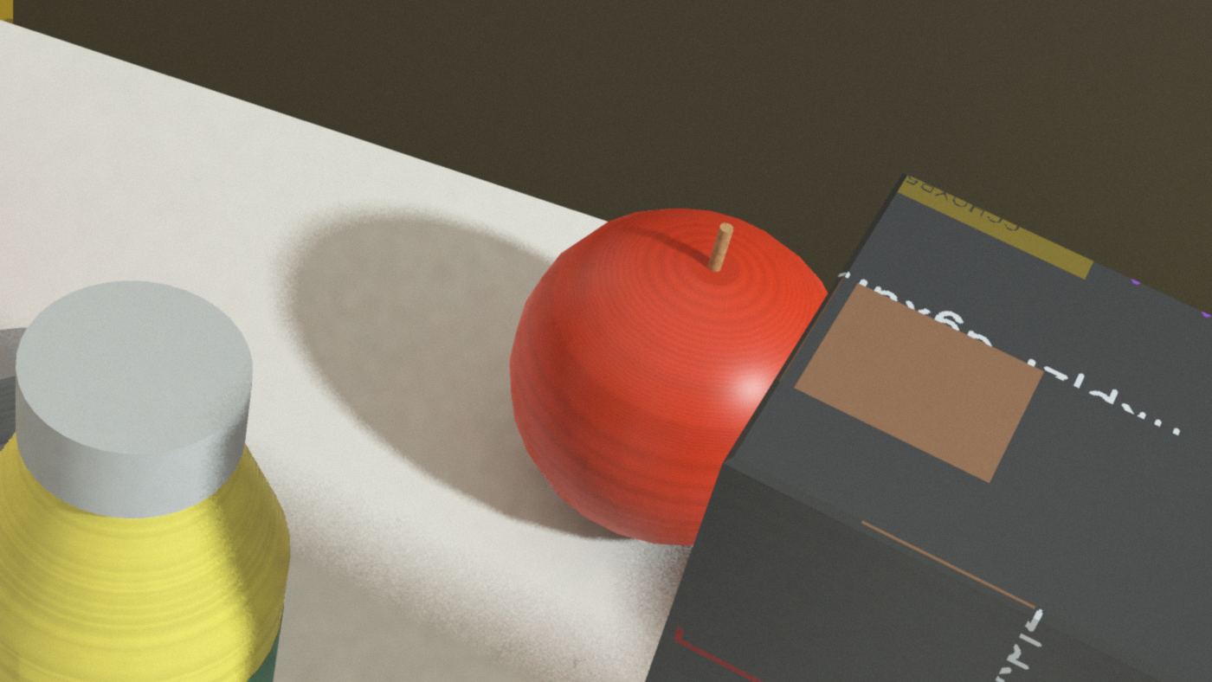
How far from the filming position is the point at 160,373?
291 mm

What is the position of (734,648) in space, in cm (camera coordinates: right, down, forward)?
(1.5, 3.5, 25.8)

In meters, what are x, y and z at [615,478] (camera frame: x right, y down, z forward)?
(0.002, 0.025, 0.414)

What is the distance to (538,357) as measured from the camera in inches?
16.51

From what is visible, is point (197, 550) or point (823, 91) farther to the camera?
point (823, 91)

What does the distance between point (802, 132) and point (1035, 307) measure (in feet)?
1.78

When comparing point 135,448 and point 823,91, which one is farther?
point 823,91

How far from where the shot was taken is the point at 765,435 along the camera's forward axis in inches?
9.56

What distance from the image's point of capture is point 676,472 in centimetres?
41.0

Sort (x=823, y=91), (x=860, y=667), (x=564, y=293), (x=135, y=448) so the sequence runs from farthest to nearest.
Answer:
(x=823, y=91) > (x=564, y=293) > (x=135, y=448) > (x=860, y=667)

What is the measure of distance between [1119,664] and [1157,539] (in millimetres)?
17

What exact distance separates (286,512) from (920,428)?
212 mm

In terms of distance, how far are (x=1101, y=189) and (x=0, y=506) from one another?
0.55 m

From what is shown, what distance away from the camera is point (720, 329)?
40.8cm

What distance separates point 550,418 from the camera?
41.7cm

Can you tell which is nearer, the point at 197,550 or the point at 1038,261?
the point at 1038,261

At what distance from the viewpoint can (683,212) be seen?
431mm

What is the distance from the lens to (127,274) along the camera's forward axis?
1.540 feet

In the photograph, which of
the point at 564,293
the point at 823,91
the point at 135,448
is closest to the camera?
the point at 135,448

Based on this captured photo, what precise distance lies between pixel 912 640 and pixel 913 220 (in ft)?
0.18

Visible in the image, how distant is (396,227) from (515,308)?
0.109 ft

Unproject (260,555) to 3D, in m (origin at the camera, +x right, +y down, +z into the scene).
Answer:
(-0.048, 0.030, 0.311)

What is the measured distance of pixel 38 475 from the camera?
0.955 feet
